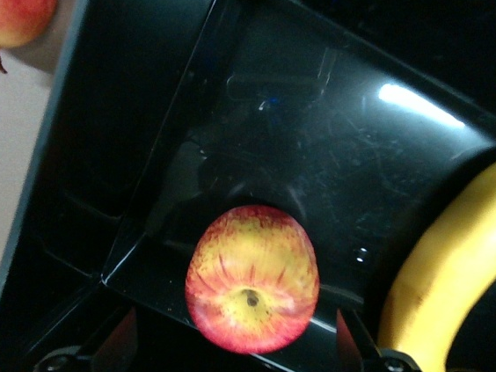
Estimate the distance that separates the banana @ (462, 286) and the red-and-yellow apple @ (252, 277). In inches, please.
4.6
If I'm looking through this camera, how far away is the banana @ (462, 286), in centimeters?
18.3
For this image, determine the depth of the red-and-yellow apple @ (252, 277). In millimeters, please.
156
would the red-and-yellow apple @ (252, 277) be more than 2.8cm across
Yes.
